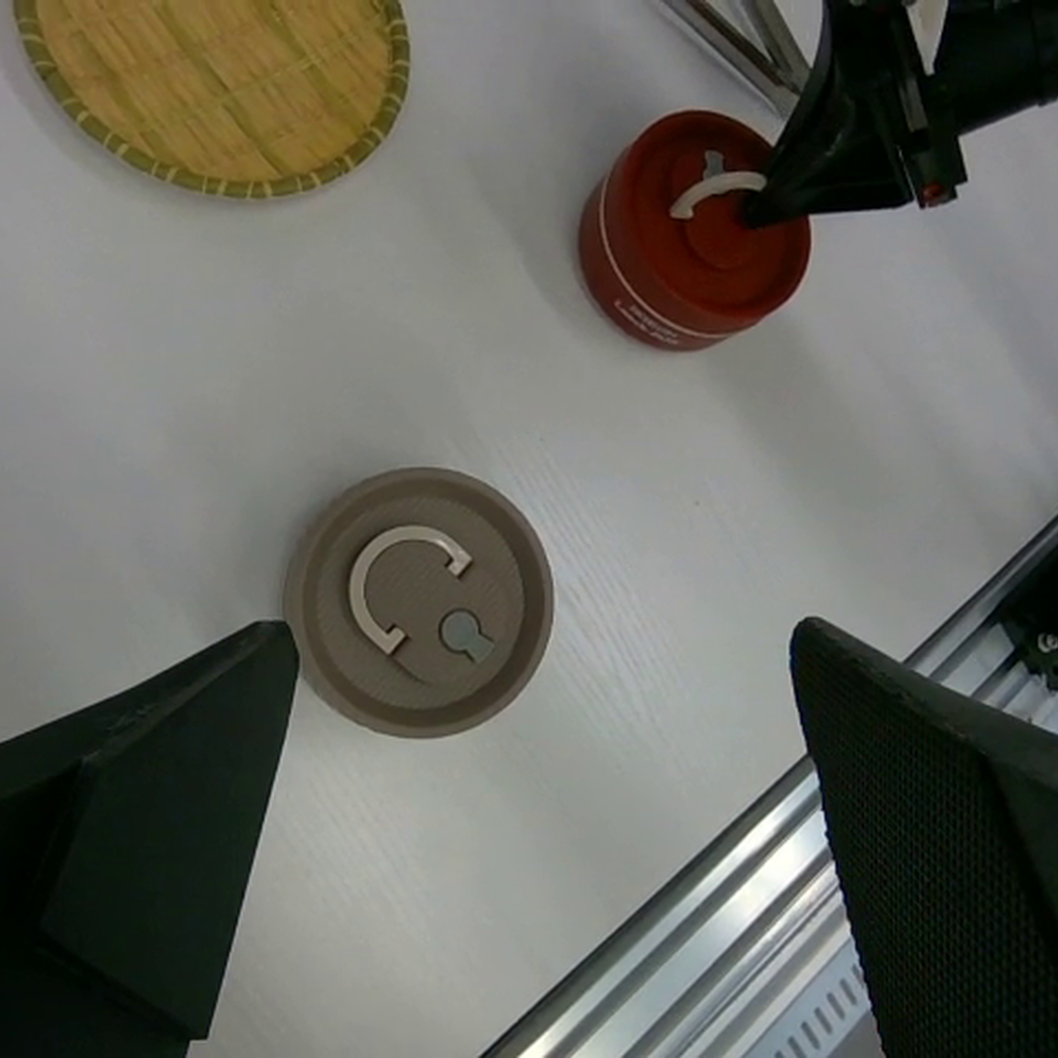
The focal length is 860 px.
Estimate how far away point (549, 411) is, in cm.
46.6
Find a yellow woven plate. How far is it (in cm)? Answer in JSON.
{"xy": [225, 98], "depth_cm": 41.5}
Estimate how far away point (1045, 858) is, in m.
0.073
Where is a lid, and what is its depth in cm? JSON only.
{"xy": [417, 600], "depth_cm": 36.4}
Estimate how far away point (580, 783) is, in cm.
44.5
